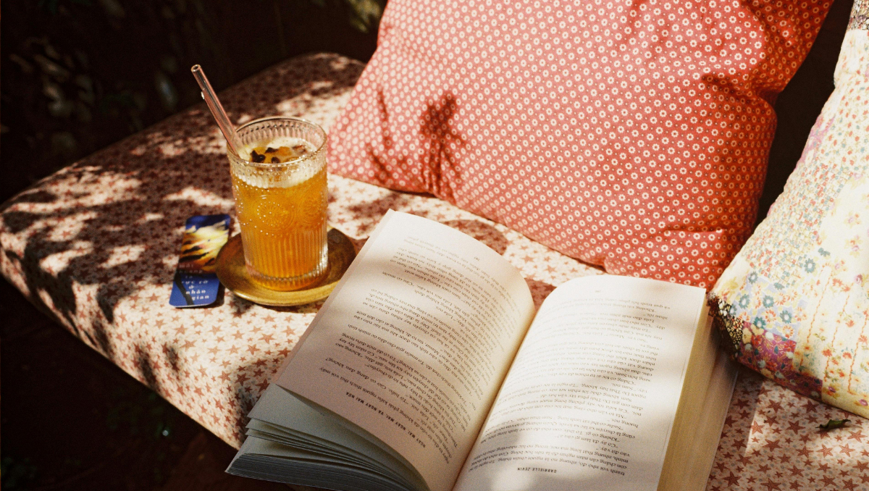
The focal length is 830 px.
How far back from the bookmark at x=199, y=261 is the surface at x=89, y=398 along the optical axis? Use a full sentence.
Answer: The depth of the surface at x=89, y=398 exceeds that of the bookmark at x=199, y=261 by 266mm.
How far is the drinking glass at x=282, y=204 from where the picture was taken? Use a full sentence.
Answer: The drinking glass at x=282, y=204 is at a depth of 611mm.
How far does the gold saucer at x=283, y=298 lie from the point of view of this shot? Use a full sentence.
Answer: The camera sees the gold saucer at x=283, y=298 at a depth of 650mm.
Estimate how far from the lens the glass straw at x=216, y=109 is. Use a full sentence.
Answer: The distance between the camera and the glass straw at x=216, y=109 comes out to 607mm.
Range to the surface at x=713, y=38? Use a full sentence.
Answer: The estimated depth of the surface at x=713, y=38 from the camera is 604mm.
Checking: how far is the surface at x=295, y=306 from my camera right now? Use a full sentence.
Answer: Looking through the camera, the surface at x=295, y=306 is about 666mm away.
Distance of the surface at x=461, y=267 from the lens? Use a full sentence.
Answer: The distance from the camera to the surface at x=461, y=267 is 616mm.
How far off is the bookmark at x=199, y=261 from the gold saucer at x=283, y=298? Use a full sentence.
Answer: The gold saucer at x=283, y=298 and the bookmark at x=199, y=261 are 102mm apart.
